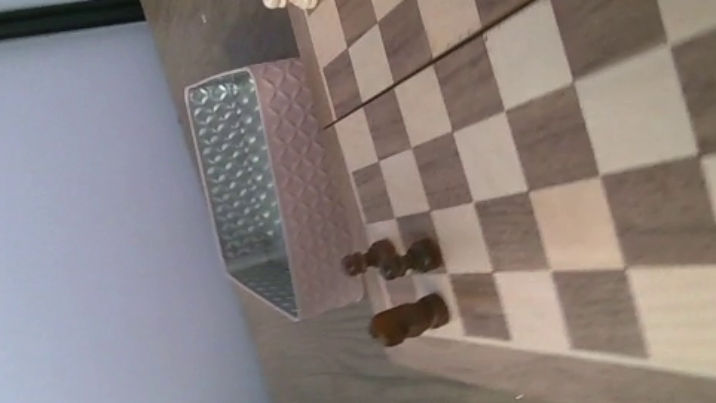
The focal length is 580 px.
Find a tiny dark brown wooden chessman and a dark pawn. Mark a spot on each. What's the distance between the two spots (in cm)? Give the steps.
Tiny dark brown wooden chessman: pixel (398, 323), depth ≈ 26.4 cm
Dark pawn: pixel (355, 263), depth ≈ 29.6 cm
Gap across the image ≈ 3.1 cm
Depth gap = 29.6 - 26.4 = 3.2 cm
Total distance = √(gap across the image² + depth gap²) = √(3.1² + 3.2²) = 4.5 cm
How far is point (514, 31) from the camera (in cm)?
19.2
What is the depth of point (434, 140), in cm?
24.7
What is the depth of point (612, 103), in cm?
16.7
